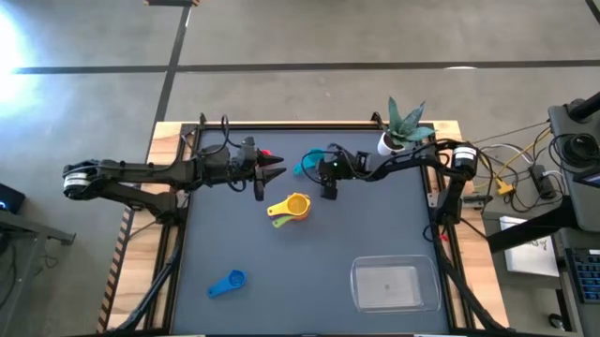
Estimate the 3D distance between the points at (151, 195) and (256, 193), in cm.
34.8
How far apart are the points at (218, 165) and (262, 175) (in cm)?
13.0
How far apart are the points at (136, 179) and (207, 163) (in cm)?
17.9
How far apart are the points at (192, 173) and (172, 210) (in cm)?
22.4
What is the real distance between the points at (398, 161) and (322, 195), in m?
0.273
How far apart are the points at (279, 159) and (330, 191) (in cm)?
22.5
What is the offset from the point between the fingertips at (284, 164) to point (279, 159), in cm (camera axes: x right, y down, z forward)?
-1.3, -1.3, -0.1
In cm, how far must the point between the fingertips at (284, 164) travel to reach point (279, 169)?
3.0
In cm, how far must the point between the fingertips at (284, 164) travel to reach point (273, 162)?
3.3
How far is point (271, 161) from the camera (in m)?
0.848
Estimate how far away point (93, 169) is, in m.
0.728
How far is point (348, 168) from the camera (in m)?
0.877
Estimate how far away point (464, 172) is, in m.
0.695
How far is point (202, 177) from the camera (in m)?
0.740
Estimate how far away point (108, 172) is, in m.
0.680
